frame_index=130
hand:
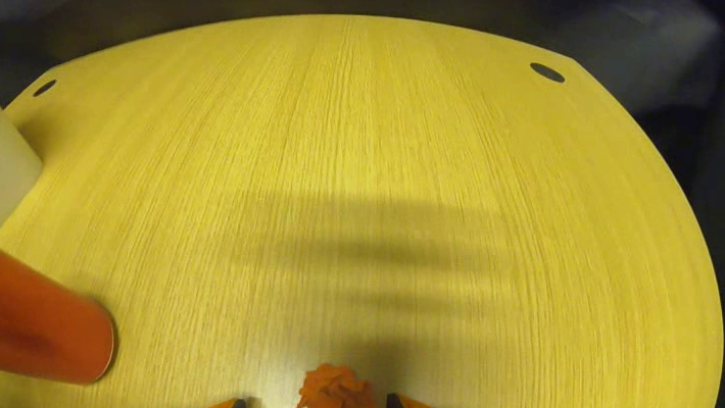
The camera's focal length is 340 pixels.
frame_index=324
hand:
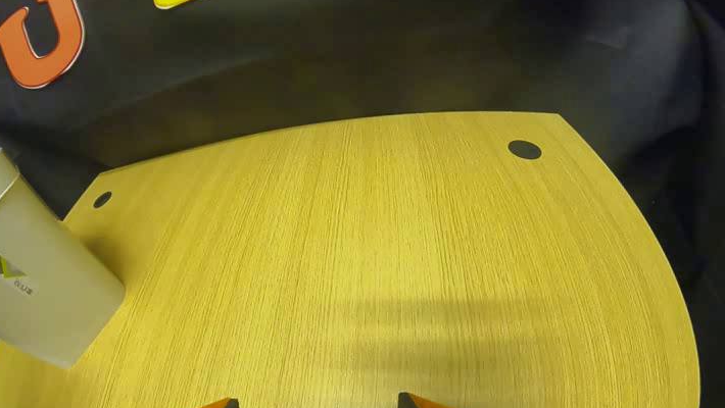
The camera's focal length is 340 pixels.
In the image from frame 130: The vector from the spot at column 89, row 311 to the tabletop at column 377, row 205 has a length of 0.172 m.
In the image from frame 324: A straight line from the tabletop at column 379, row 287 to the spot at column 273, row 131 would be 0.408 m long.
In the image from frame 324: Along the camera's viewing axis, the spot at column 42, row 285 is 0.213 m out.
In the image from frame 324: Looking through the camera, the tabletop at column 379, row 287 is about 0.302 m away.
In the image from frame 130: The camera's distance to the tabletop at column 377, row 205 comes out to 0.192 m.
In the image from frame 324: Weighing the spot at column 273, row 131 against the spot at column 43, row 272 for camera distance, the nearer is the spot at column 43, row 272.
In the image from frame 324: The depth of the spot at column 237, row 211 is 0.418 m.
